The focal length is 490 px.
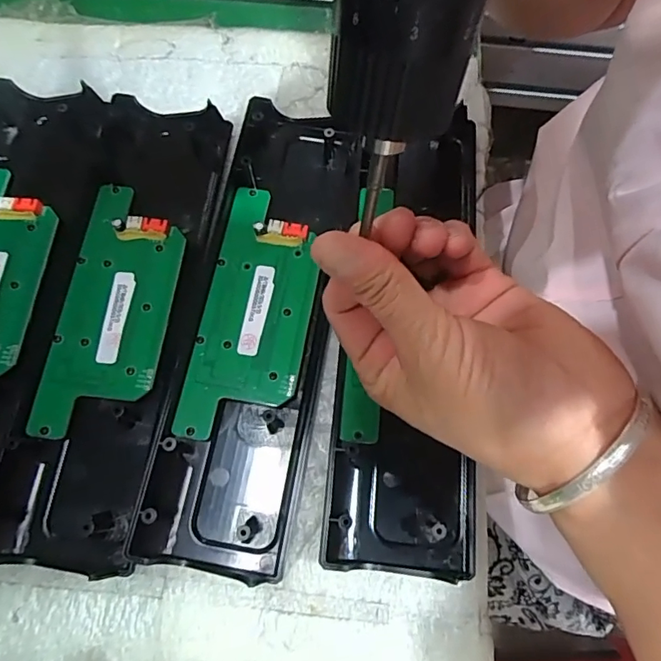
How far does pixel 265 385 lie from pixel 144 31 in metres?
0.253

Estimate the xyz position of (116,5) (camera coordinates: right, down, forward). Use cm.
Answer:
(-15.1, -22.9, 34.5)

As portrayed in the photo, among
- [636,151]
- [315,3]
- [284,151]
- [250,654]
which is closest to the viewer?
[636,151]

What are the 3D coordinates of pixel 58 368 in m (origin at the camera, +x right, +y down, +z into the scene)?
(-0.134, 0.019, 0.241)

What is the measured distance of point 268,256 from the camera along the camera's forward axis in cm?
26.3

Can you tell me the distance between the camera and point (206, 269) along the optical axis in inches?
10.31

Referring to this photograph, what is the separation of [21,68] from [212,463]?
282mm

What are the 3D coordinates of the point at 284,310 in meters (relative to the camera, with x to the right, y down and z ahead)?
(-0.024, -0.010, 0.253)

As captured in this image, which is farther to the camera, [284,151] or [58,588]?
[284,151]

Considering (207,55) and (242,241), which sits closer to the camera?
(242,241)

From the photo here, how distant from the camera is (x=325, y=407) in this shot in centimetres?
24.9

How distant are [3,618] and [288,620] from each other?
0.414 ft

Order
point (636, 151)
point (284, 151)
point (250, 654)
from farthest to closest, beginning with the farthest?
point (284, 151)
point (250, 654)
point (636, 151)

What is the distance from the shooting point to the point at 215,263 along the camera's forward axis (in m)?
0.262

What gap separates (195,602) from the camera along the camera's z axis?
0.221 m

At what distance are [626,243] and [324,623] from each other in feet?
0.644

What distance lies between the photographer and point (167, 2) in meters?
0.346

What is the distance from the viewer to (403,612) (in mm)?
219

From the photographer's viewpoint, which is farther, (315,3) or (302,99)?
(315,3)

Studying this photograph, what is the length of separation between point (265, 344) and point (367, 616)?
0.438 feet

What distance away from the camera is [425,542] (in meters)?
0.225

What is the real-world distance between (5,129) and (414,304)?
0.277m

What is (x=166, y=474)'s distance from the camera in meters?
0.231
